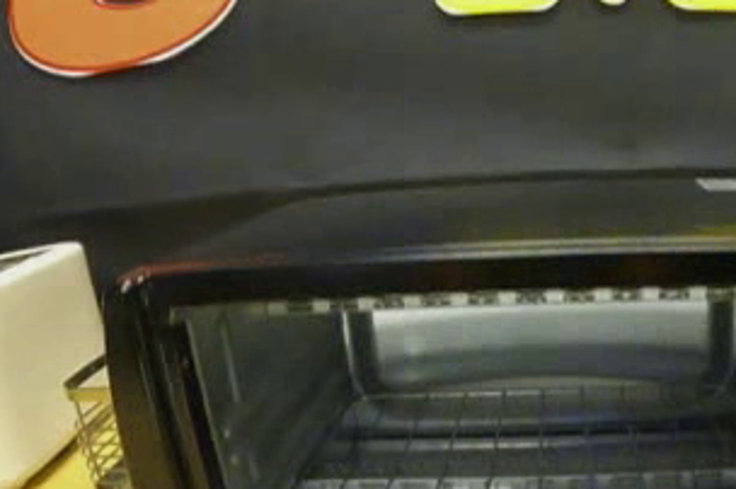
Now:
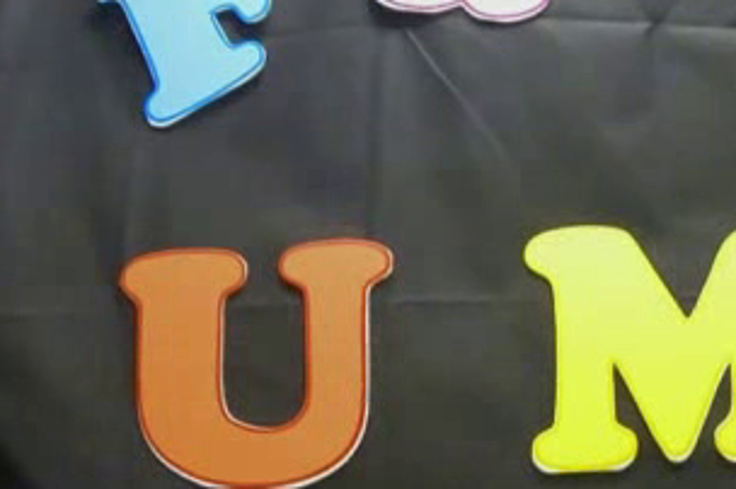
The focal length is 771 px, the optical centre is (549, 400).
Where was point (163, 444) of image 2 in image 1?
[29, 42]
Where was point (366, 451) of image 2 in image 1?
[244, 8]
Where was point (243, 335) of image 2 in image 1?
out of view
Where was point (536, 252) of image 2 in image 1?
out of view
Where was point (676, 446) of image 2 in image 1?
out of view
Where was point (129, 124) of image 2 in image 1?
out of view
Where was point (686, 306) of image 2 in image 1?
out of view
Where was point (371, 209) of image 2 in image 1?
out of view
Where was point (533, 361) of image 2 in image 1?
out of view
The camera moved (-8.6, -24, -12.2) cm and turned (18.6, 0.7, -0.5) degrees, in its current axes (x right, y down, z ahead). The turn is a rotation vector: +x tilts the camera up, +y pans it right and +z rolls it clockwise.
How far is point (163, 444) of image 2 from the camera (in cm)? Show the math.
In image 1: (29, 42)
Lens distortion: too large to triangulate
Estimated depth ≈ 75.0 cm
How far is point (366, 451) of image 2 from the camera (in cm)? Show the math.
In image 1: (244, 8)
Lens distortion: too large to triangulate
Estimated depth ≈ 76.7 cm
